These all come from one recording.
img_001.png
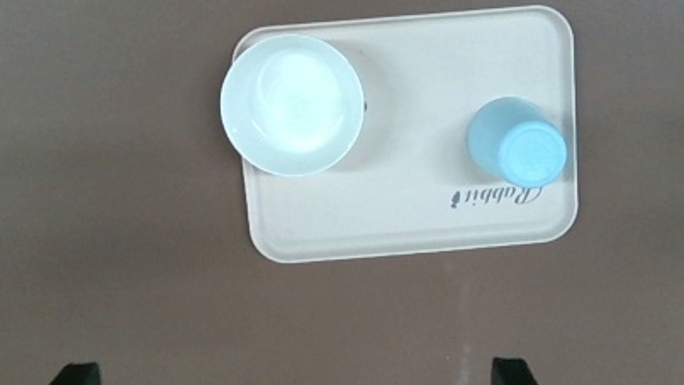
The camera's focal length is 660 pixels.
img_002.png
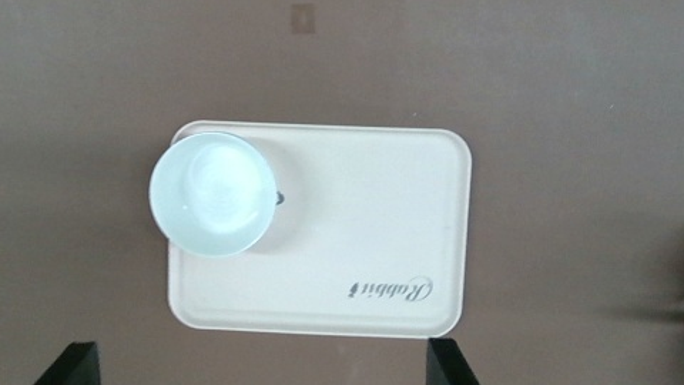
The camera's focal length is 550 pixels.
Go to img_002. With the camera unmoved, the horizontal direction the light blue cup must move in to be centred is right.
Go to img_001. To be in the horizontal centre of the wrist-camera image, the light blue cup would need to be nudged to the left.
